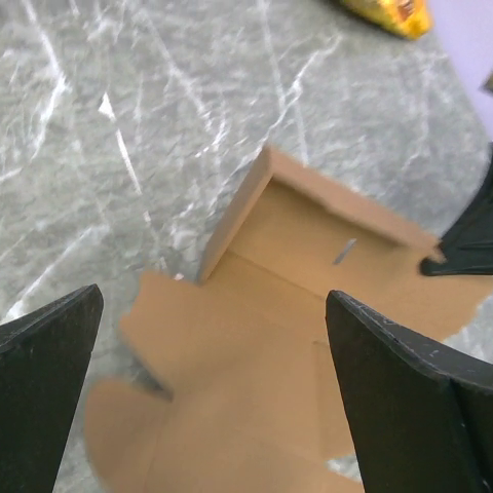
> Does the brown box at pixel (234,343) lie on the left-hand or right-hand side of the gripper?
right
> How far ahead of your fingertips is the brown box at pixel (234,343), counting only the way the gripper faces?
2.5 in
